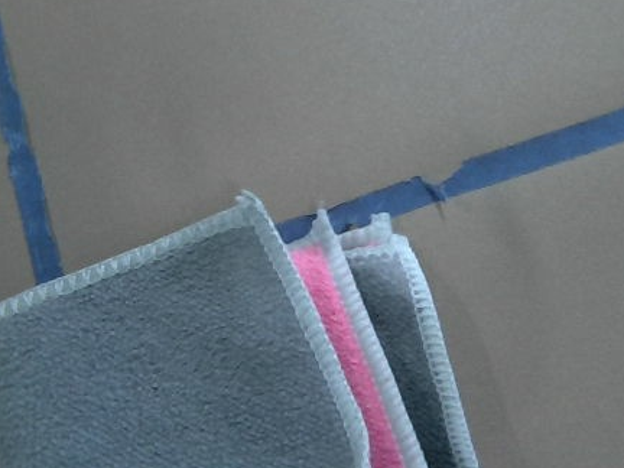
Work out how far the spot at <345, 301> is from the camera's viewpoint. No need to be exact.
202 millimetres

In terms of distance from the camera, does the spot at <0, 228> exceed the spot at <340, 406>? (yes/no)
Yes

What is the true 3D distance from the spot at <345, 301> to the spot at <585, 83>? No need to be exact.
102 millimetres

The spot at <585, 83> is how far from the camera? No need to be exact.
210 millimetres

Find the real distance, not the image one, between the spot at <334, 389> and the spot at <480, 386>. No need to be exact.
44 millimetres

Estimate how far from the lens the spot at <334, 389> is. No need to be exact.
195 millimetres

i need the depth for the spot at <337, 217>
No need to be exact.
215 millimetres

